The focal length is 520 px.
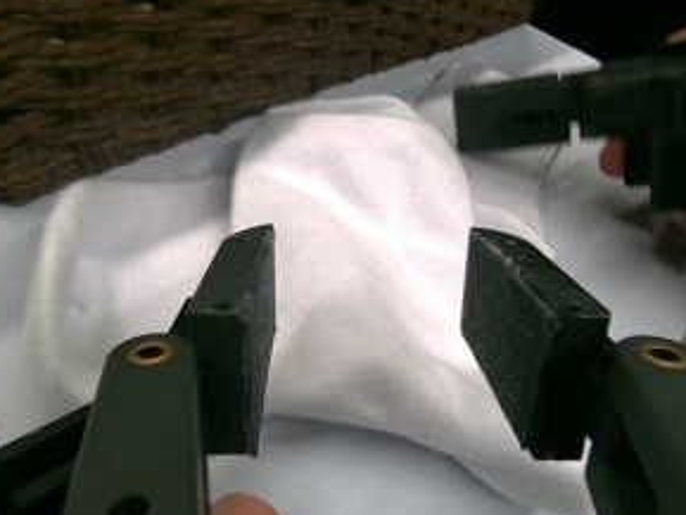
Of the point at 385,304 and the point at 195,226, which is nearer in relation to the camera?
the point at 385,304

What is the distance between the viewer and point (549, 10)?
400 mm

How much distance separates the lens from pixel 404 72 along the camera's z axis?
278mm

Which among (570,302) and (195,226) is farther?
(195,226)

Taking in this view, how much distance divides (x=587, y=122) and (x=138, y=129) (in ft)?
0.488

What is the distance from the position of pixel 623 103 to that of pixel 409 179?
0.234ft

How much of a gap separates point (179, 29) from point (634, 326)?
0.184 metres

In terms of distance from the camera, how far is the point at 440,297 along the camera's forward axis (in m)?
0.150

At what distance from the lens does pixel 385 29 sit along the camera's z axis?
0.819ft

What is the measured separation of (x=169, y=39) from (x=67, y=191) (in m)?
0.056

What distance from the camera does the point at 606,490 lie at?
67 millimetres

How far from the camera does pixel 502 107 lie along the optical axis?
0.188m

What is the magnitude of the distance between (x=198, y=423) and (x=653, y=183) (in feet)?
0.631

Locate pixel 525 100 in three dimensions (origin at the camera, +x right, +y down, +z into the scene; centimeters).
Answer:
(6.4, -5.5, 18.5)

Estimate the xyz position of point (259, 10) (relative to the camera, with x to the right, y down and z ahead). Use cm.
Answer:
(-2.9, -8.7, 18.0)

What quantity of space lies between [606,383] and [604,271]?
150 mm

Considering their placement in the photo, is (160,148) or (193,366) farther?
(160,148)

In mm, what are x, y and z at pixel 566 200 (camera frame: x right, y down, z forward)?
(99, -25, 234)

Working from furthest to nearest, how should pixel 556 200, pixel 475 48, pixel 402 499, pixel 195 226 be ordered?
pixel 475 48, pixel 556 200, pixel 195 226, pixel 402 499

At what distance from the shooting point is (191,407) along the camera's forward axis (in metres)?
0.060

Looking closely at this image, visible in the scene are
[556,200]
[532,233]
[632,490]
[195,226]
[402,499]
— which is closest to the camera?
[632,490]

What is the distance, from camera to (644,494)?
0.208 ft

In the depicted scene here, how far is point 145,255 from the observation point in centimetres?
14.8
